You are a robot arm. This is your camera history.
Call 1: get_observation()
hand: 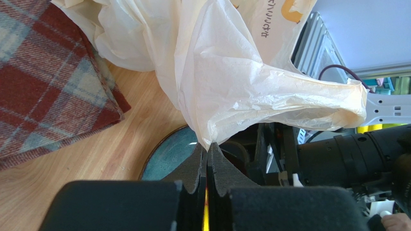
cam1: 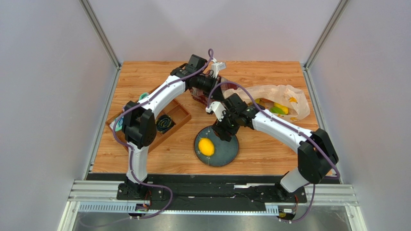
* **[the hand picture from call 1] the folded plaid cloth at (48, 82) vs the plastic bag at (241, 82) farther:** the folded plaid cloth
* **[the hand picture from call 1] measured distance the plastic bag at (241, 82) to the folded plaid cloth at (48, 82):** 200 millimetres
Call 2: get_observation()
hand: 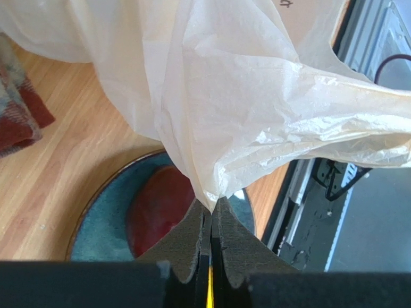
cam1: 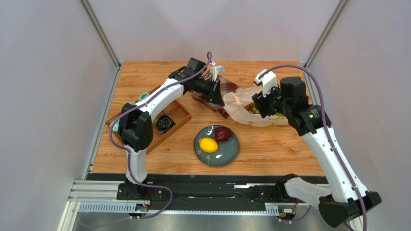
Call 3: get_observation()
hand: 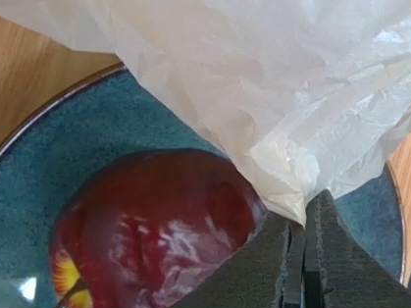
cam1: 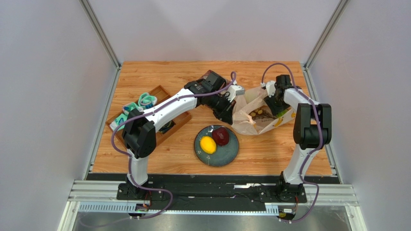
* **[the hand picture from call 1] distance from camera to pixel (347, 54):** 712 millimetres
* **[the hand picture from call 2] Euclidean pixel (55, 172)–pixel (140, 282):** 272 millimetres
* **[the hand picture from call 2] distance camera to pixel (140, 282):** 33 millimetres
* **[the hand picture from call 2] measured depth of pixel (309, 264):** 496 millimetres
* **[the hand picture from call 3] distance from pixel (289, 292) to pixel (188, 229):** 134 millimetres
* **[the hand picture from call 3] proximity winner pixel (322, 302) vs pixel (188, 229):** pixel (322, 302)
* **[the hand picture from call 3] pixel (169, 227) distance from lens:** 221 millimetres
